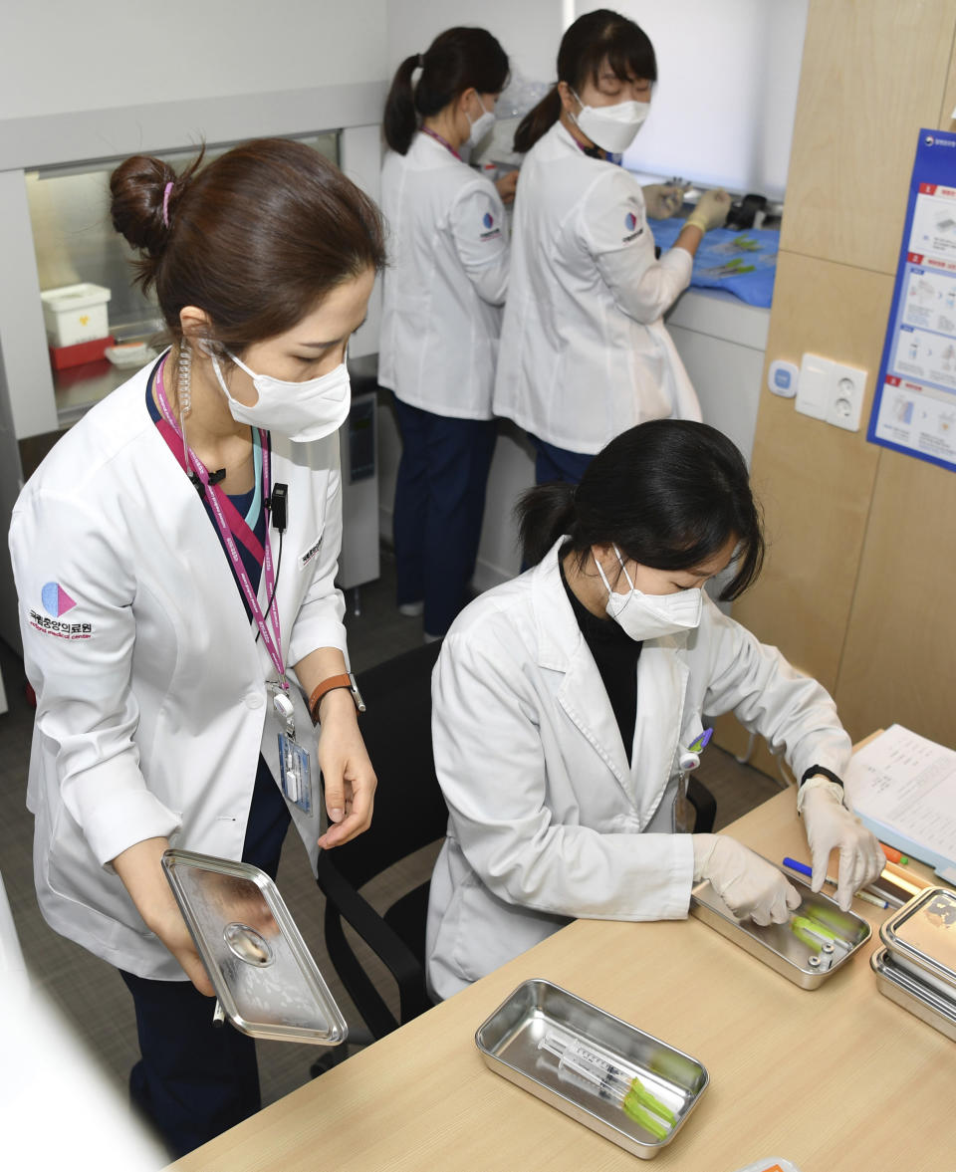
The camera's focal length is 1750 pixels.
Seen from the camera, the stainless steel tray located at (603, 1041) lies at a depth of 6 ft.
The woman holding tray lid located at (199, 596) lies at roughly 6 ft from the camera.
Looking through the camera, the pink lanyard located at (239, 530) is about 6 ft away.
The stainless steel tray lid located at (252, 951) is at a depth of 5 ft.
Going straight from the woman holding tray lid located at (199, 596) to the stainless steel tray located at (603, 1041) covers 2 ft.
